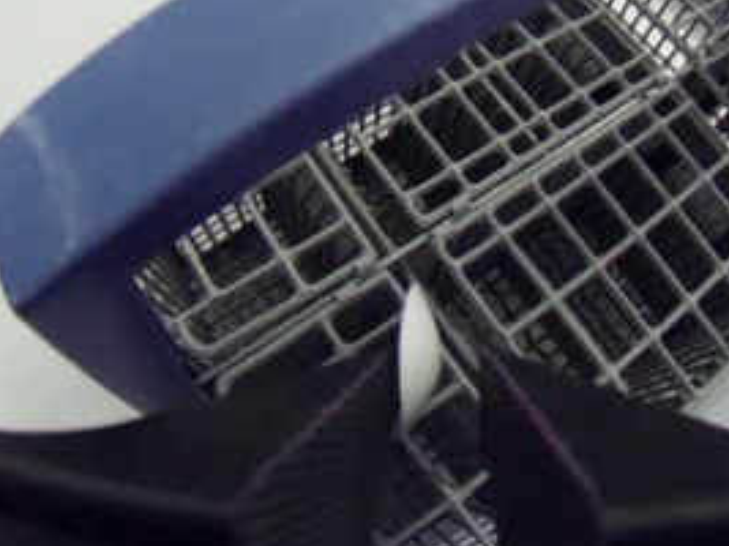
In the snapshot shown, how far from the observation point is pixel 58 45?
0.297 meters

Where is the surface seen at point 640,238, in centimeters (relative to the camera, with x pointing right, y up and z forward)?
(6.8, 0.8, 14.3)

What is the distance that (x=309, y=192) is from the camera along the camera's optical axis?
0.153 meters

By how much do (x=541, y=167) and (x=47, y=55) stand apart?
0.281 meters

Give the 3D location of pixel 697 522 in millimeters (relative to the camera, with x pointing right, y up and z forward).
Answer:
(23, -19, 37)

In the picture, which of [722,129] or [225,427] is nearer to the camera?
[225,427]

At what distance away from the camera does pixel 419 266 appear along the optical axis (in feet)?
0.469

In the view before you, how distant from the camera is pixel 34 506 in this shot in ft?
0.140

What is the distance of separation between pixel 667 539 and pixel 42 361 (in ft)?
0.879

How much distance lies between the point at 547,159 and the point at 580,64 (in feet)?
0.117

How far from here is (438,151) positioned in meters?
0.151

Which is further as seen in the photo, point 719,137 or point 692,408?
point 719,137

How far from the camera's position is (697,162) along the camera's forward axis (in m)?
0.153

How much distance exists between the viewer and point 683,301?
140 mm

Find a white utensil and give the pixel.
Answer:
[416, 334]

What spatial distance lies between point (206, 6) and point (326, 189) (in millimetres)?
98

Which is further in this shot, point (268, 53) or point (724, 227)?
point (724, 227)

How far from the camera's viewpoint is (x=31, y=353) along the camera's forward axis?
24.9 cm
